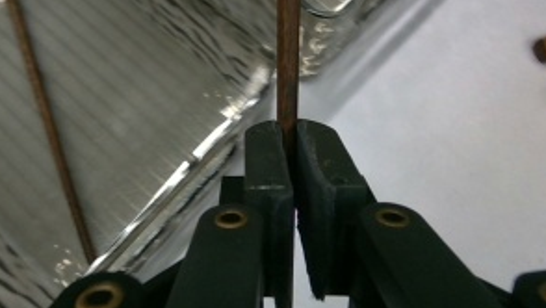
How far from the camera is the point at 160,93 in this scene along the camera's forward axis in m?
0.24

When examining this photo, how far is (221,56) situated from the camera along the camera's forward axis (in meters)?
0.24

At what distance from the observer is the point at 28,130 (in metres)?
0.23

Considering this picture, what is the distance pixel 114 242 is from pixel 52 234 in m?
0.04

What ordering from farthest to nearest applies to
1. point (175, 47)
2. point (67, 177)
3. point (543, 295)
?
point (175, 47) > point (67, 177) > point (543, 295)

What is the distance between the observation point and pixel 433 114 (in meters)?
0.24

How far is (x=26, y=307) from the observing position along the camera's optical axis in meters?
0.18

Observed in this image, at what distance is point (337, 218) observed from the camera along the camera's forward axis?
7.4 cm

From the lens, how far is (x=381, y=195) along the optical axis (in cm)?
23.2

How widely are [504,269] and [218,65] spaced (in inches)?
7.71

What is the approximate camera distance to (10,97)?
9.22 inches

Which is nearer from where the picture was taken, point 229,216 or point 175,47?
point 229,216

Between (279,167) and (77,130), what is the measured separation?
191 millimetres

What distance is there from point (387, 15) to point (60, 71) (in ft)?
0.69

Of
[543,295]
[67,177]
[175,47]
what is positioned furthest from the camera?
[175,47]

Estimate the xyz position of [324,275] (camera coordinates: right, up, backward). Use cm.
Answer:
(0.9, -2.3, -7.8)

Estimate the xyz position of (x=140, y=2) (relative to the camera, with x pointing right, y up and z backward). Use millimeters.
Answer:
(-85, 96, -247)

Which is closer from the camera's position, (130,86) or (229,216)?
(229,216)

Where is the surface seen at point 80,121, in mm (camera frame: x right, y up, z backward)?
(-114, 19, -232)

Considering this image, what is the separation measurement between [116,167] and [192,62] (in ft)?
0.25

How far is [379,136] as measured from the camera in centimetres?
24.0

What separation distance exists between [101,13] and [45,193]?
0.384 ft
